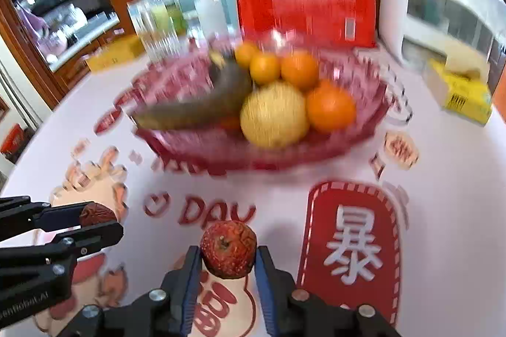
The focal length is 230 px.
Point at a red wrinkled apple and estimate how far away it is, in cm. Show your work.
Location: (229, 243)
Opposite edges: (228, 220), (228, 278)
Apparent size = 278 - 220 = 58 px
Physical size ≈ 3.0 cm
Depth = focal length * physical size / apparent size = 230 * 3.0 / 58 = 11.9 cm
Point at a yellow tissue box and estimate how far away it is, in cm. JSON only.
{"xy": [125, 49], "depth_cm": 44.2}
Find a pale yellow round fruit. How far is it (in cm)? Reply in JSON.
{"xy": [274, 122], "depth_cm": 18.2}
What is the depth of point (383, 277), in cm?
14.8
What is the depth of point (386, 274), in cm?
14.9
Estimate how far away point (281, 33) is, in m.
0.262
